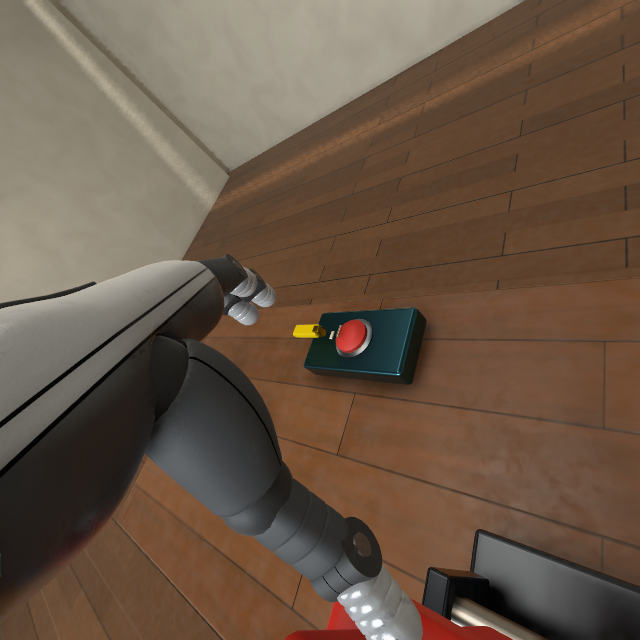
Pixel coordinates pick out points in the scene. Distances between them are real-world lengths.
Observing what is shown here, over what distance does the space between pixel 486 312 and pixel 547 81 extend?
218.7cm

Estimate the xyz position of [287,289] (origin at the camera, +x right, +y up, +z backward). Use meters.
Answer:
(-0.250, 0.234, -2.685)

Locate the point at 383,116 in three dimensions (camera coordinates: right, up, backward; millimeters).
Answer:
(570, 1826, -3134)

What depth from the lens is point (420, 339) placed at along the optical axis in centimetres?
74.6

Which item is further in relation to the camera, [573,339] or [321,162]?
[321,162]

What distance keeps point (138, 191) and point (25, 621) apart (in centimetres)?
421.6

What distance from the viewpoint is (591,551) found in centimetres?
44.6

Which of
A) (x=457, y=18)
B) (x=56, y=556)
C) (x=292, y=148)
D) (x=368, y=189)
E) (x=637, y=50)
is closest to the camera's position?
(x=56, y=556)

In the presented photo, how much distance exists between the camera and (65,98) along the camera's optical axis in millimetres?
3799

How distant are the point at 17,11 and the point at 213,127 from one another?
2075mm

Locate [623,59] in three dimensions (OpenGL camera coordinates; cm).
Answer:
(155.8, 133.7, -179.3)

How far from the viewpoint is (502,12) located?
274.6 cm

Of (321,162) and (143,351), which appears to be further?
(321,162)

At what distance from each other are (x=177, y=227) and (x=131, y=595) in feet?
12.96

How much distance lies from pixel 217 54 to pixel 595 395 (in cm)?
470.0

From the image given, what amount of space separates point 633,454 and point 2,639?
4317 mm

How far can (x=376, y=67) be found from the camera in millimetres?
3400

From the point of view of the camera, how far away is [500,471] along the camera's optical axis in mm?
550

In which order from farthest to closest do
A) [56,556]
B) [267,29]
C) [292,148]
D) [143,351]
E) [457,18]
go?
[292,148], [267,29], [457,18], [143,351], [56,556]

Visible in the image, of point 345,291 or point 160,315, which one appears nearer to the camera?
point 160,315

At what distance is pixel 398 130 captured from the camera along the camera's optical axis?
2.85 metres

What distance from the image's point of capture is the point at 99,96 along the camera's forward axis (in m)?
4.04

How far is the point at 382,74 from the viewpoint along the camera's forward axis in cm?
343.9
